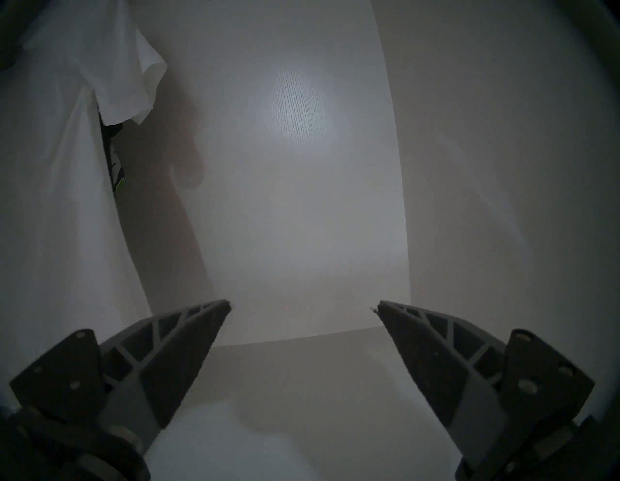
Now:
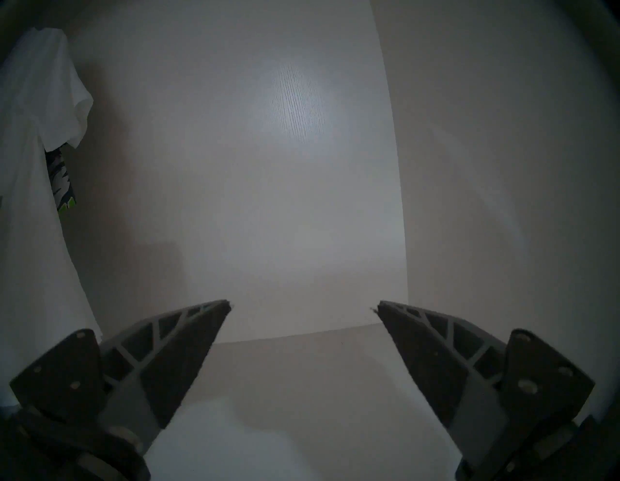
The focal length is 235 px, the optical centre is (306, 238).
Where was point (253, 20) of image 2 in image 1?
[255, 24]
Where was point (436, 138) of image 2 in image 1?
[438, 142]
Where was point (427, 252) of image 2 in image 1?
[429, 255]
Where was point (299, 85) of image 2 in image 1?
[301, 88]
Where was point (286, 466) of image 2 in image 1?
[291, 466]
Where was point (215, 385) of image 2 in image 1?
[220, 387]
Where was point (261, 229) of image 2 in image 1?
[264, 232]
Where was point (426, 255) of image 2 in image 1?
[428, 257]
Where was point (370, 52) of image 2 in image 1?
[371, 55]
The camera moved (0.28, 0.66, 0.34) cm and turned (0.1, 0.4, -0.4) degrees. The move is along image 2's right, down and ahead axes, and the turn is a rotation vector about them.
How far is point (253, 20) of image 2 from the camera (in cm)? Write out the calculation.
Match in image 1: (255, 24)
Lens distortion: too large to triangulate
Depth by eye ~ 39.9 cm
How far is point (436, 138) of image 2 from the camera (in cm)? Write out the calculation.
Match in image 1: (438, 142)
Lens distortion: too large to triangulate
Depth by eye ~ 32.0 cm
